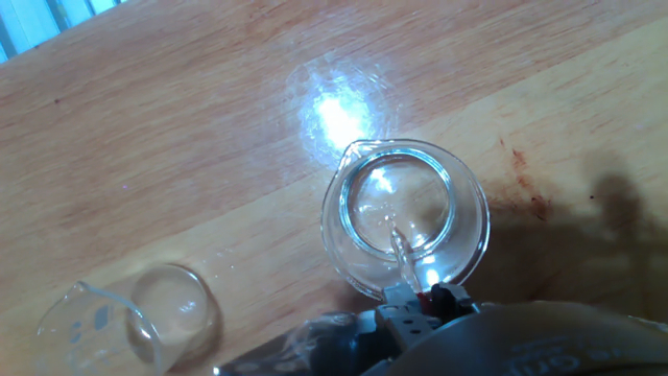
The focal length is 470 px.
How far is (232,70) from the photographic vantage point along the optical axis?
33.0cm

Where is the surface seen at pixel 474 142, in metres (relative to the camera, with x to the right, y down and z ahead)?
(0.091, -0.033, 0.323)

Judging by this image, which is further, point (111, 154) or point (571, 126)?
point (111, 154)

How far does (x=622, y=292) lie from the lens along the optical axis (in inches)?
12.70

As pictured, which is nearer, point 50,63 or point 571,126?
point 571,126

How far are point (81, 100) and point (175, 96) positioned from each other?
0.069 meters

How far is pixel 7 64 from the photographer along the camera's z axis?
341 millimetres

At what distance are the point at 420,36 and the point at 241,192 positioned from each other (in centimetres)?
16.4

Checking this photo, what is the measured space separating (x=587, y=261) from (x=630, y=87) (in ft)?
0.392

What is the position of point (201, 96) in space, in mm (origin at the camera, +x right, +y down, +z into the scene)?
(-98, -66, 333)

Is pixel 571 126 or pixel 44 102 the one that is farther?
pixel 44 102

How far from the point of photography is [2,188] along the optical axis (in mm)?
346

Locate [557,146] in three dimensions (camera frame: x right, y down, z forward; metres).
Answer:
(0.146, -0.030, 0.319)

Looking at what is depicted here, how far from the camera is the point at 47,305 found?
0.349m

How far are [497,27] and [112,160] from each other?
0.283 metres

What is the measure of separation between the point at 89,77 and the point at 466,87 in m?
0.264

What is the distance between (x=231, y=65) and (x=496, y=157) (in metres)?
0.194

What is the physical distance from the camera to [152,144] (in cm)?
33.7

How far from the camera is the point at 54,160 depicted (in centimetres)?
34.3

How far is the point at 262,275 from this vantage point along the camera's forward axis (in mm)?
338

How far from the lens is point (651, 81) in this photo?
1.026ft
